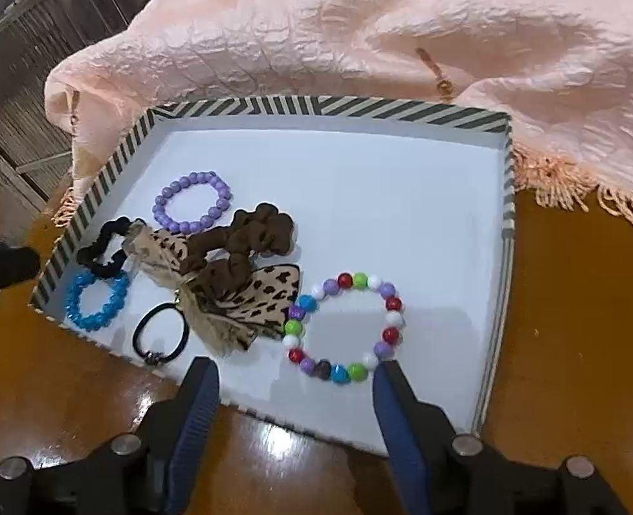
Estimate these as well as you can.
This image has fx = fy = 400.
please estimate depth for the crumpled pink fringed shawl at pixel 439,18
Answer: 0.245 m
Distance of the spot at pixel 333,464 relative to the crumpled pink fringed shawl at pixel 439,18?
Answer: 0.303 m
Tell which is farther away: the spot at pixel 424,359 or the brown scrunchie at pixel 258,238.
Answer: The brown scrunchie at pixel 258,238
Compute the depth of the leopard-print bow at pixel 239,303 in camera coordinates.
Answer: 0.247 m
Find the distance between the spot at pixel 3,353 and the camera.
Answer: 0.291 m
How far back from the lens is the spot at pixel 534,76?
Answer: 0.233 m
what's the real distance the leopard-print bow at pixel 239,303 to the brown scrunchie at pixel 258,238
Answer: 0.043 m
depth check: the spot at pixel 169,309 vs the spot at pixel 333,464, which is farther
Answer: The spot at pixel 169,309
